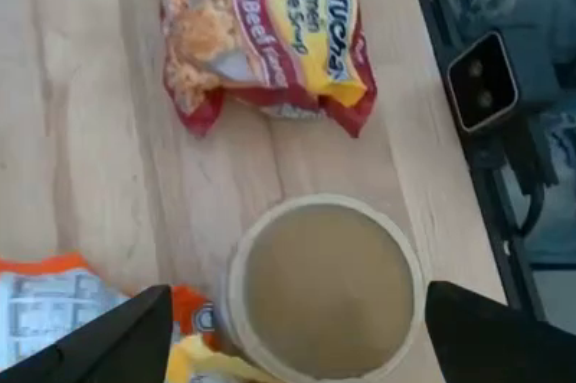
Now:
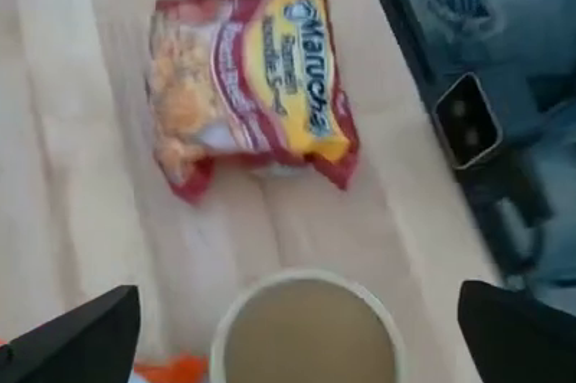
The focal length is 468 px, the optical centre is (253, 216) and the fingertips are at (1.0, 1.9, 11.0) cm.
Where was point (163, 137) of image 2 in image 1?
[176, 62]
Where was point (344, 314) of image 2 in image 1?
[366, 243]
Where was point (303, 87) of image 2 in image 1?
[324, 26]
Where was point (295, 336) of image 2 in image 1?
[317, 259]
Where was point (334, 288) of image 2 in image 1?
[360, 216]
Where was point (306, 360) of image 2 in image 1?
[326, 284]
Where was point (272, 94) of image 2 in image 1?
[293, 30]
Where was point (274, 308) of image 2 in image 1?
[299, 230]
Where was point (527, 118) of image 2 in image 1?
[544, 84]
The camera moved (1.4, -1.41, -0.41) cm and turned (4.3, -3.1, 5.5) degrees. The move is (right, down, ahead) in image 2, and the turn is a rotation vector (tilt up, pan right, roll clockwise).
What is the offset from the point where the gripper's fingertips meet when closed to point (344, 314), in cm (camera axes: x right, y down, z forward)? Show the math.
In image 1: (366, 243)
Lens distortion: small
Corrected for the turn = (366, 243) rotated by (-4.3, 3.1, -5.5) degrees = (398, 267)
Parallax in x = 398 − 344 = 54 px
Pixels from centre = 398 − 253 = 145 px
Depth = (focal length × move right − pixels from centre × move ahead) / parallax = (468 × 1.4 − 145 × (-0.41)) / 54 = (655.2 − (-59.45)) / 54 = 714.65 / 54 = 13.2 cm
Right of the camera = (x − centre x) × depth / focal length = (344 − 253) × 13.2 / 468 = 2.6 cm
Down from the camera = (y − centre y) × depth / focal length = (314 − 216) × 13.2 / 468 = 2.8 cm
From the fingertips = (right, down, depth) − fingertips = (2.6, 2.8, 13.2) − (1.0, 1.9, 11.0) = (1.6, 0.9, 2.2) cm
If I closed now, would that point be between the fingertips? no
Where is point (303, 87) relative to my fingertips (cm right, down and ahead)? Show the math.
In image 1: (324, 26)
Lens distortion: small
Corrected for the turn = (324, 26) rotated by (-4.3, 3.1, -5.5) degrees = (331, 57)
Parallax in y = 57 − 87 = -30 px
Pixels from centre = 57 − 216 = -159 px
Depth = (focal length × move down − pixels from centre × move ahead) / parallax = (468 × (-1.41) − (-159) × (-0.41)) / (-30) = (-659.88 − 65.19) / (-30) = -725.07 / (-30) = 24.2 cm
Right of the camera = (x − centre x) × depth / focal length = (303 − 253) × 24.2 / 468 = 2.6 cm
Down from the camera = (y − centre y) × depth / focal length = (87 − 216) × 24.2 / 468 = -6.7 cm
From the fingertips = (right, down, depth) − fingertips = (2.6, -6.7, 24.2) − (1.0, 1.9, 11.0) = (1.6, -8.6, 13.2) cm
If I closed now, would that point be between the fingertips? no
